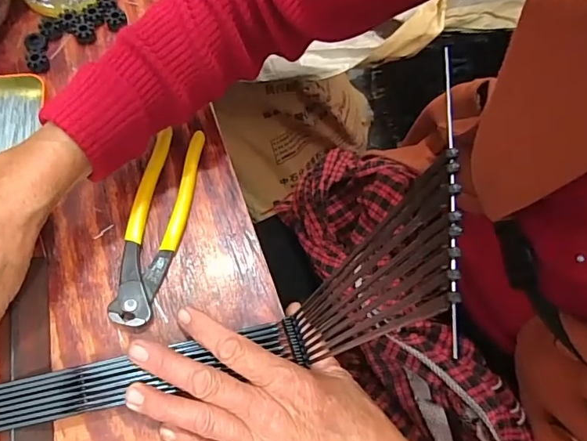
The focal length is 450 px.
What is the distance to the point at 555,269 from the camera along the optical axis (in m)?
0.306

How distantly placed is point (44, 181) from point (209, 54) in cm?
13.1

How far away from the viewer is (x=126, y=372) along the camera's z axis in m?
0.282

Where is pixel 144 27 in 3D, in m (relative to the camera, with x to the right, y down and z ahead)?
(-0.096, -0.121, 0.274)

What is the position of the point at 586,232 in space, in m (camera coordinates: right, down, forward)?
(0.158, 0.007, 0.271)

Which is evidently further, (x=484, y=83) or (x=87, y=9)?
(x=484, y=83)

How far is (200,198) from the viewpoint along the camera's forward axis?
1.160 ft

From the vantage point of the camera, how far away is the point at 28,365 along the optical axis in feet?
0.898

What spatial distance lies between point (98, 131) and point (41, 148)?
33 mm

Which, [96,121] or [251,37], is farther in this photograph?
[251,37]

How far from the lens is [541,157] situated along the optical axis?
24.7 centimetres

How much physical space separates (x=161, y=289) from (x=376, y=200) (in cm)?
24.2

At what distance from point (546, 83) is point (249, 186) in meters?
0.869

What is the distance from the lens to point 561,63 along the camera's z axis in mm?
204

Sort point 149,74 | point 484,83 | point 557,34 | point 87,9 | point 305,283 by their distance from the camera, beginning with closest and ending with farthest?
point 557,34, point 149,74, point 87,9, point 484,83, point 305,283

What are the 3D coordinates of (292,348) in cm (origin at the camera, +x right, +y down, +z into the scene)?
(-0.3, 9.0, 31.5)

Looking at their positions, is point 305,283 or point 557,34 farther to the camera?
point 305,283

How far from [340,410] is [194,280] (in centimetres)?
13.5

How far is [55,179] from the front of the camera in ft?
0.807

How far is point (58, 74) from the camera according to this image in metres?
0.384

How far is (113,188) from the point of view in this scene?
0.344 metres

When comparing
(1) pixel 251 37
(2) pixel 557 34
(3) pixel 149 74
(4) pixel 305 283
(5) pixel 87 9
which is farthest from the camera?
(4) pixel 305 283

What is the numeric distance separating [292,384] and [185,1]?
0.823 feet
